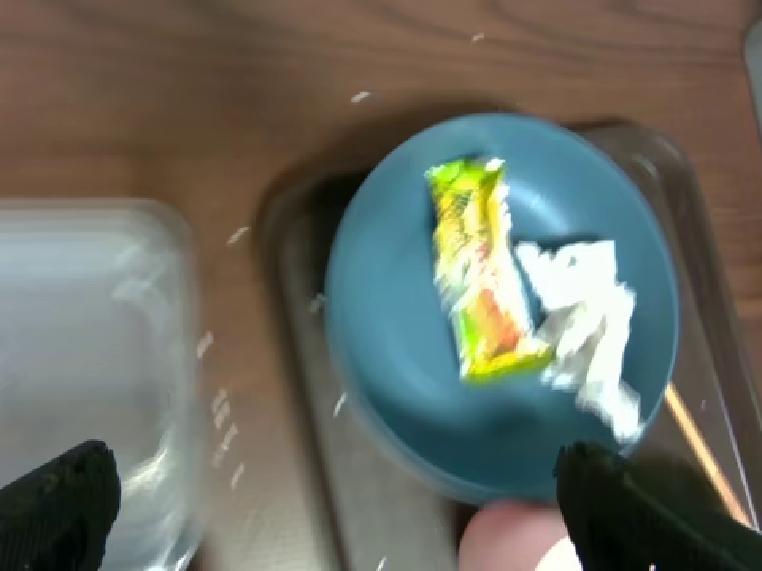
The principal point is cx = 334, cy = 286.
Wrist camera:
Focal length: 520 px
Query: Estimate where the snack wrapper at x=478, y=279 is relative to the camera in 3D, returning x, y, z in cm with axes x right, y down, z forward.
Result: [8.2, -0.4, 29.7]
Query: Please provide the x, y, z coordinates, in cm, of the white tissue in a frame centered at the closed fingertips of the gripper and aligned with the camera (x right, y down, z forward).
Result: [14.9, -2.5, 20.6]
